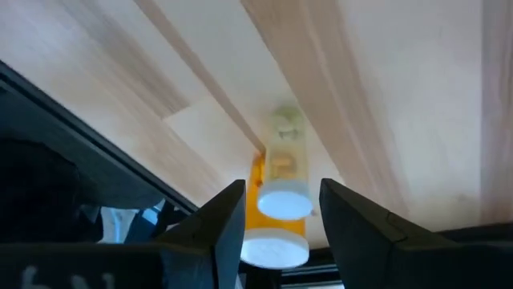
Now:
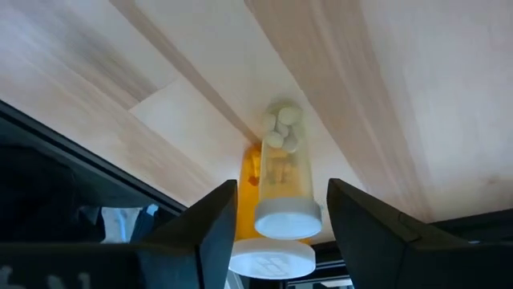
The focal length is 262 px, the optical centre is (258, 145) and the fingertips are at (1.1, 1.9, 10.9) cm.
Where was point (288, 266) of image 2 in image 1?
[285, 254]
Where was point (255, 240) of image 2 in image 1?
[258, 229]
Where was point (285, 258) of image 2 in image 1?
[283, 246]
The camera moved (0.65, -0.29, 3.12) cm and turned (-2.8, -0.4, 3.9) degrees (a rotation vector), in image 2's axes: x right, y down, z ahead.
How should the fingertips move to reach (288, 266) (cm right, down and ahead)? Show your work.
Match in image 1: (285, 254)
Lens distortion: small
With the camera's turn undone = (285, 254) rotated by (2.8, 0.4, -3.9) degrees = (293, 237)
Shift in y = 237 - 266 = -29 px
Pixels from centre = 237 - 145 = 92 px
Depth = (focal length * move down - pixels from centre * move ahead) / shift = (262 * (-0.29) - 92 * 3.12) / (-29) = (-75.98 - 287.04) / (-29) = -363.02 / (-29) = 12.5 cm
Right of the camera = (x - centre x) * depth / focal length = (288 - 258) * 12.5 / 262 = 1.4 cm
Down from the camera = (y - centre y) * depth / focal length = (266 - 145) * 12.5 / 262 = 5.8 cm
From the fingertips = (right, down, depth) - fingertips = (1.4, 5.8, 12.5) - (1.1, 1.9, 10.9) = (0.3, 3.9, 1.6) cm
Is that point where the fingertips would close? no
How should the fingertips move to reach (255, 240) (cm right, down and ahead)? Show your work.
Match in image 1: (258, 229)
Lens distortion: small
With the camera's turn undone = (258, 229) rotated by (2.8, 0.4, -3.9) degrees = (265, 215)
Shift in y = 215 - 240 = -25 px
Pixels from centre = 215 - 145 = 70 px
Depth = (focal length * move down - pixels from centre * move ahead) / shift = (262 * (-0.29) - 70 * 3.12) / (-25) = (-75.98 - 218.4) / (-25) = -294.38 / (-25) = 11.8 cm
Right of the camera = (x - centre x) * depth / focal length = (255 - 258) * 11.8 / 262 = -0.1 cm
Down from the camera = (y - centre y) * depth / focal length = (240 - 145) * 11.8 / 262 = 4.3 cm
From the fingertips = (right, down, depth) - fingertips = (-0.1, 4.3, 11.8) - (1.1, 1.9, 10.9) = (-1.2, 2.4, 0.9) cm
Is that point where the fingertips would close? no
